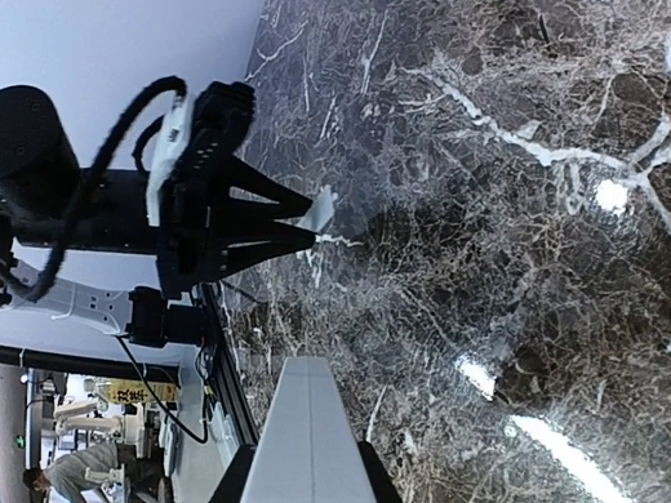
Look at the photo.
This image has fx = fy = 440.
Given the point at (x=194, y=399) and the point at (x=369, y=152), the farther one from the lens is the point at (x=194, y=399).
The point at (x=417, y=302) and the point at (x=301, y=488) are 17.8 cm apart.
Seen from the camera, the point at (x=102, y=191) lies at a depth of 24.4 cm.
The segment joining the point at (x=505, y=308) and the point at (x=403, y=65) has a length of 17.8 cm.
From the viewpoint of this photo, the point at (x=417, y=302) is 23.7 cm away.
